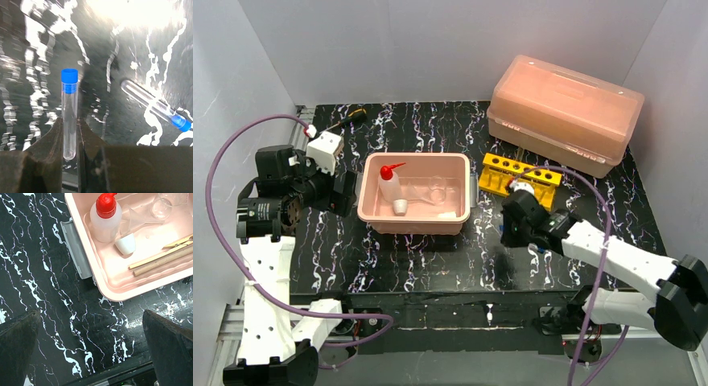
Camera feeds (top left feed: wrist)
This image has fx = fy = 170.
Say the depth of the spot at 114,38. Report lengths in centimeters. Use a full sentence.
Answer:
The camera is separated from the spot at 114,38 by 18.1 cm.
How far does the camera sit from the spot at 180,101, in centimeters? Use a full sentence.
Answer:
Measured from the camera, the spot at 180,101 is 19.9 cm away.
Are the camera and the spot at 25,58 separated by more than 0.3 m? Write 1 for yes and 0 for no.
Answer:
0
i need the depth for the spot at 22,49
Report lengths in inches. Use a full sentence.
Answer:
Measured from the camera, the spot at 22,49 is 7.5 in away.
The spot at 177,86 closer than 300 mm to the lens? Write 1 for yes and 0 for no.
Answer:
1
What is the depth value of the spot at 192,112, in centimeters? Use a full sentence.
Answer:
The spot at 192,112 has a depth from the camera of 20.1 cm.
